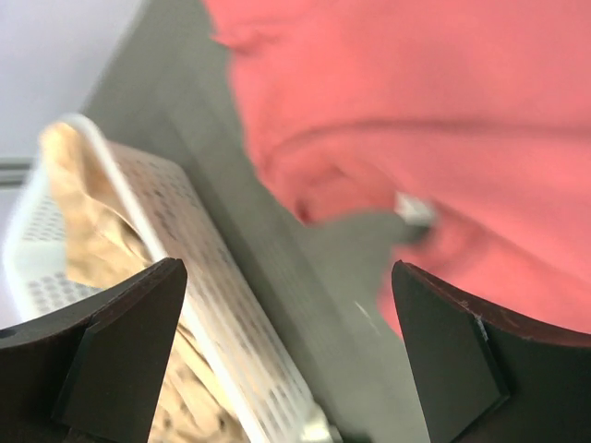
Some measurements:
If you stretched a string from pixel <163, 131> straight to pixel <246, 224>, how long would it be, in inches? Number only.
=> 5.5
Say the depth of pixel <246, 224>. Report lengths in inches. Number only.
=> 13.5
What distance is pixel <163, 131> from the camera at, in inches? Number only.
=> 14.9
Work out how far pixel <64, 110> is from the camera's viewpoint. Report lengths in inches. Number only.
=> 17.1
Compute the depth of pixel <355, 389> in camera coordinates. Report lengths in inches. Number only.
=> 12.3
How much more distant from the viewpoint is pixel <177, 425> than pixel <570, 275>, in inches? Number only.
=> 6.4
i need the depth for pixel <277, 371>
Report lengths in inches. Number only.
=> 11.9
